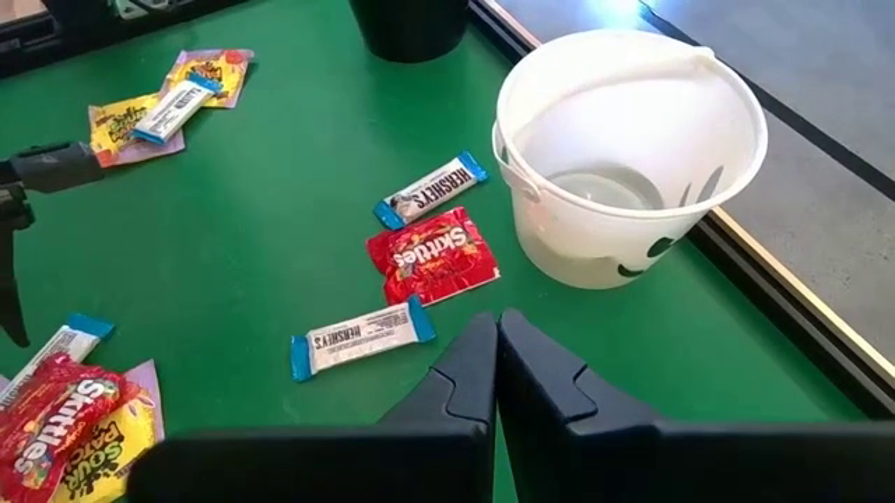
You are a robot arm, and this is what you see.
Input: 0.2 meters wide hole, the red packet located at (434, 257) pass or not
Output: yes
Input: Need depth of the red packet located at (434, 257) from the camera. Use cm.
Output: approx. 33.4 centimeters
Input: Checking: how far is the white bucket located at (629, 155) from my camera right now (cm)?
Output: approx. 35.2 centimeters
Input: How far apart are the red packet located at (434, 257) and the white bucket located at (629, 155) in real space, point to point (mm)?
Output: approx. 171 millimeters
